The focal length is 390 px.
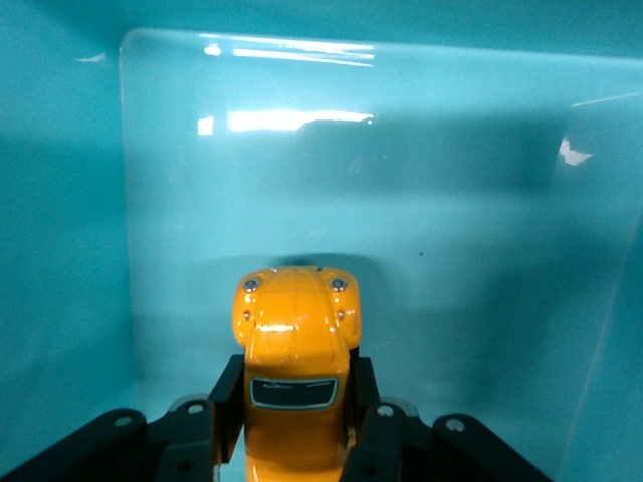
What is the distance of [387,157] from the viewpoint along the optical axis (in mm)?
165

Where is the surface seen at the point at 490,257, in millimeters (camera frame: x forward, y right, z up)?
(171, 73, -5)

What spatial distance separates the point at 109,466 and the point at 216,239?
0.340ft

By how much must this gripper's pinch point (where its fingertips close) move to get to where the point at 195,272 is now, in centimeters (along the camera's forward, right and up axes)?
(2.5, -5.2, 4.9)

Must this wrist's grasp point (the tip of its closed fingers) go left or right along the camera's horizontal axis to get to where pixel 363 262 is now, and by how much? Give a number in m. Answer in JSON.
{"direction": "right", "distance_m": 0.028}

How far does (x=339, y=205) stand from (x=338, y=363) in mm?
71

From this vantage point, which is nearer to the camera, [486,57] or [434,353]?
[486,57]

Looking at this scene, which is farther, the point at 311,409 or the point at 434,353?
the point at 434,353

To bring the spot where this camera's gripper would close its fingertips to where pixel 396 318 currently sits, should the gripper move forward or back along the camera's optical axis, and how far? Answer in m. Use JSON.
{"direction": "forward", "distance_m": 0.019}

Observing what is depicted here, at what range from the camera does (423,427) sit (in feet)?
0.38

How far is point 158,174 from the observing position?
17.8 centimetres

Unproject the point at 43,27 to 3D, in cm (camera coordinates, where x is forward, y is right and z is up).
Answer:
(13.0, -9.4, 7.3)

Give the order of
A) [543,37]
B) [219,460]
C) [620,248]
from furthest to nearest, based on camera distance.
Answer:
[620,248]
[543,37]
[219,460]

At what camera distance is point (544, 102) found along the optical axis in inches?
6.01

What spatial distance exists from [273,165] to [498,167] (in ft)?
0.31

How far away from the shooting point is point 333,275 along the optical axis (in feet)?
0.49

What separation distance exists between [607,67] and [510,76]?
0.113 ft

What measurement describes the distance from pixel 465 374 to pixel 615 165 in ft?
0.36

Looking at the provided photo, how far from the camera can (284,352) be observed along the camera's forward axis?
0.13 meters

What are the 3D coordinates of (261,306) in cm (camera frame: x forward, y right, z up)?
(13.7, -2.2, -2.2)

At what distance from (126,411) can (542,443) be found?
18.9 cm

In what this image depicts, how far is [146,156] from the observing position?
176 mm

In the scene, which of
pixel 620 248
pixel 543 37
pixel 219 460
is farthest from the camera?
pixel 620 248

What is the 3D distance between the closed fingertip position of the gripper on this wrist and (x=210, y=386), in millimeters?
66

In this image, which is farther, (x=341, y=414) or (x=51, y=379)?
(x=51, y=379)

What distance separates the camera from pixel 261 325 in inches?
5.26

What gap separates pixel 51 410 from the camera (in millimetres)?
152
